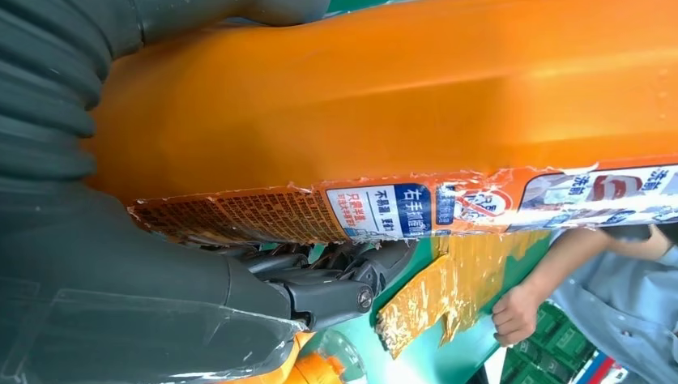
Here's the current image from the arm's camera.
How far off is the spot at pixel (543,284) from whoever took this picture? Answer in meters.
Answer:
0.632 m
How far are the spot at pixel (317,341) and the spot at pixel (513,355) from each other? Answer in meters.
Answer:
2.572 m
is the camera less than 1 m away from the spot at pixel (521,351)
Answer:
no
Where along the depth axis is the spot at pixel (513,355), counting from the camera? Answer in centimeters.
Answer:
238.4 cm
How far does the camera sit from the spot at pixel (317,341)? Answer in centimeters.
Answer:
34.7 cm
